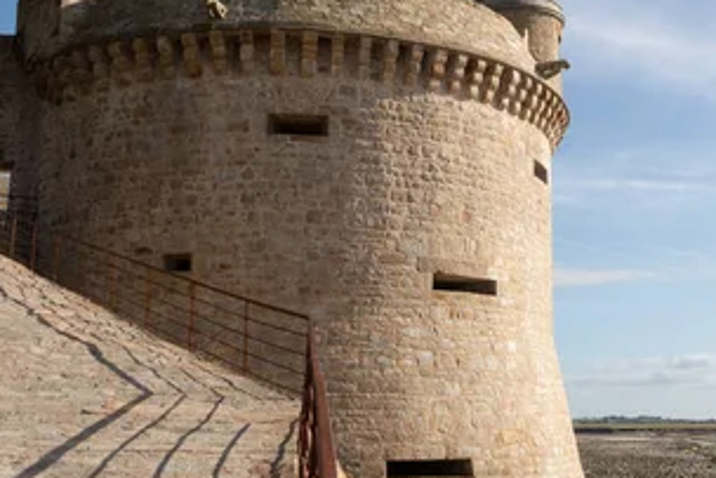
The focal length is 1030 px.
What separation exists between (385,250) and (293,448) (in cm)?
575

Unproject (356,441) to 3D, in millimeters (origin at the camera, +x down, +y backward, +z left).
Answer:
(2406, -12481, -5)

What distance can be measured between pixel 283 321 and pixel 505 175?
3784mm

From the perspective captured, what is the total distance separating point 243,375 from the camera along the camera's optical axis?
445 inches

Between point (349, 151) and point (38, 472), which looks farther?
point (349, 151)

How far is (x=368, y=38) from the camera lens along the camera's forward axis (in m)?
13.4

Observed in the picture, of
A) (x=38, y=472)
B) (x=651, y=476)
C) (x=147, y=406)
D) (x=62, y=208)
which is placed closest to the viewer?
(x=38, y=472)

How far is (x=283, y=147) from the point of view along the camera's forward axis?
1344 cm

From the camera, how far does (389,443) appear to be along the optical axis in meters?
12.6

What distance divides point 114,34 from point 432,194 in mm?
4794

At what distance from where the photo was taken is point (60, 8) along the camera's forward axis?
15217 millimetres

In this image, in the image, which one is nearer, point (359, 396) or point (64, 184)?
point (359, 396)

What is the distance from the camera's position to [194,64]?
13742 mm

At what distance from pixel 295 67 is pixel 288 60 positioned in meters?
0.13

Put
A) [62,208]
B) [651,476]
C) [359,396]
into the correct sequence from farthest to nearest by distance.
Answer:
[651,476]
[62,208]
[359,396]

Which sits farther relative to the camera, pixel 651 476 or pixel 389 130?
pixel 651 476

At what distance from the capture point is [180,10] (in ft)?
45.5

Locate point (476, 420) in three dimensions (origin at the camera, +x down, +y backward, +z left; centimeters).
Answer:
(231, -1317, -153)

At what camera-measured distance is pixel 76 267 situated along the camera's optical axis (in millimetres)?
14431

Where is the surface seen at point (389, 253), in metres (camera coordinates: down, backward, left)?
(0.18, -13.19, -0.42)

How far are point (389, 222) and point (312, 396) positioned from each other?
6.94 metres

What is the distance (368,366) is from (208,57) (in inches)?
180

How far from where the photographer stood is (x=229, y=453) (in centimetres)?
731
